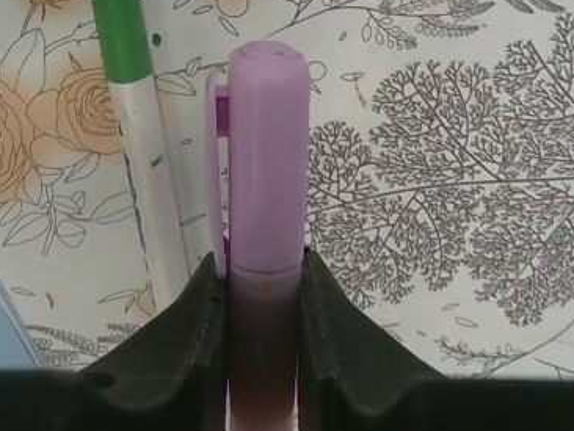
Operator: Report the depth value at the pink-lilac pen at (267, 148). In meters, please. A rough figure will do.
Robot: 0.11 m or so.
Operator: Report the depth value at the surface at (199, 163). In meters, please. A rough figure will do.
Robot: Its depth is about 0.19 m.
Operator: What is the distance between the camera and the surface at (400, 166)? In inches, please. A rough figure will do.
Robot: 8 in or so.
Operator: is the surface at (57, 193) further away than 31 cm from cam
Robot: No.
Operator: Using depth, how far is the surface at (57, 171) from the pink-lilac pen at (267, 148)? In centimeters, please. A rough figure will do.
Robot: Just about 10 cm.
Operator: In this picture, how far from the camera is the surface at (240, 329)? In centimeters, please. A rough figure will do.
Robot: It's roughly 12 cm from the lens.
